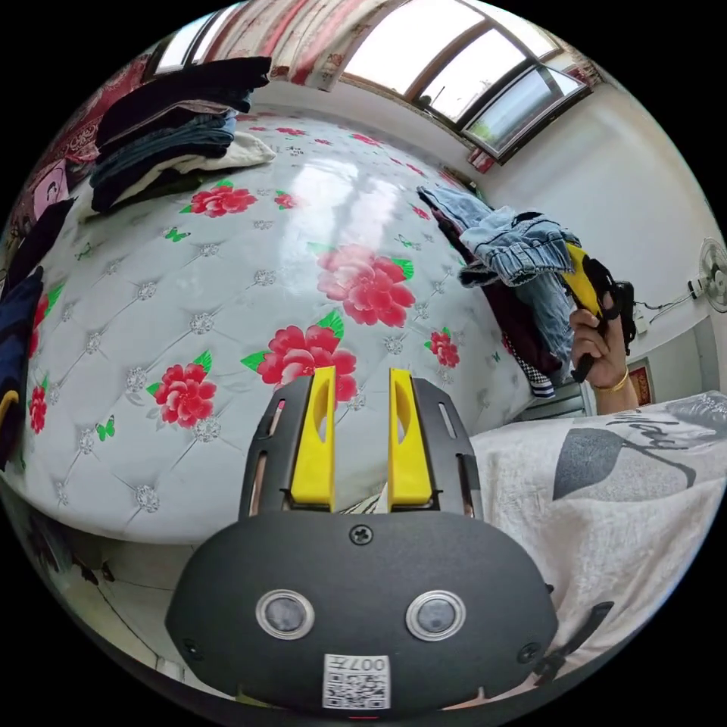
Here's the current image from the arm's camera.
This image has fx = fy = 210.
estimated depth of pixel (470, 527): 0.05 meters
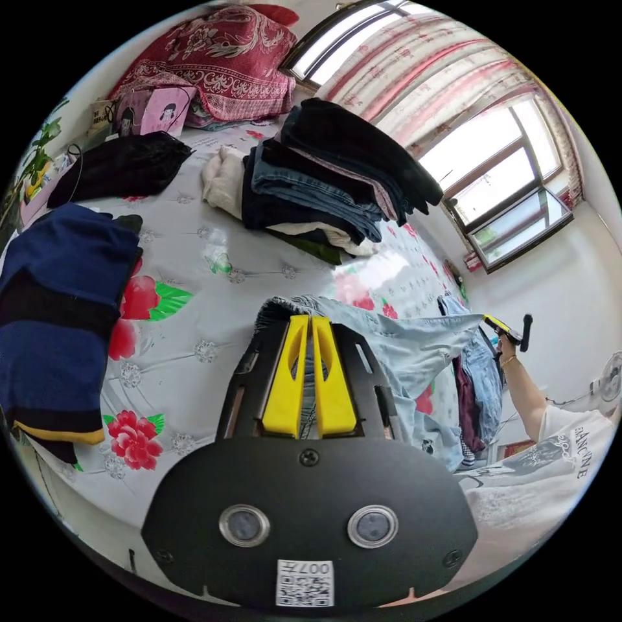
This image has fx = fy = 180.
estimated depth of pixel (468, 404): 0.70 meters
